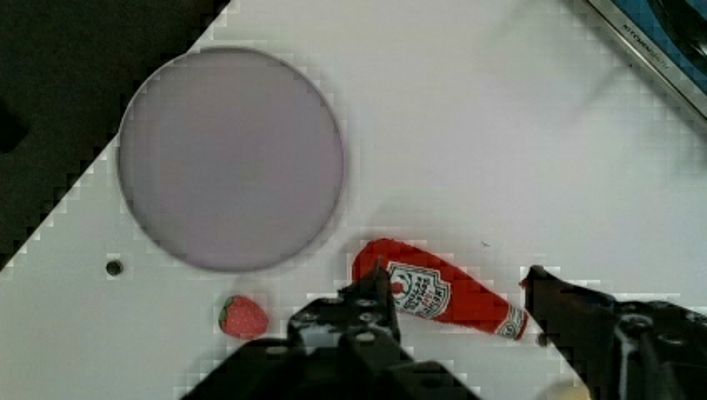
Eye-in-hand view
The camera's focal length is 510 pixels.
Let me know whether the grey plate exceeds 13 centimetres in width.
yes
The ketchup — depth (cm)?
54.1 centimetres
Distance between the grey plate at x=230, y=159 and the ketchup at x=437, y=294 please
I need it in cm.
26.2 centimetres
